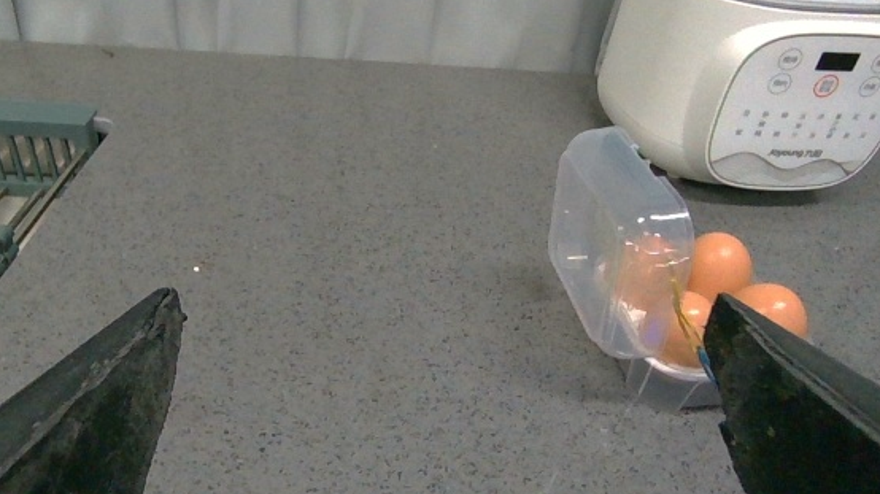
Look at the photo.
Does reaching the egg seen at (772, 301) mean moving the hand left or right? right
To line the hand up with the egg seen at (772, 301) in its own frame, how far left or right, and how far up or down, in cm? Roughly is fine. right: 20, down: 15
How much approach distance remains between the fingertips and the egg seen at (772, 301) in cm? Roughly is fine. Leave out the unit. 18
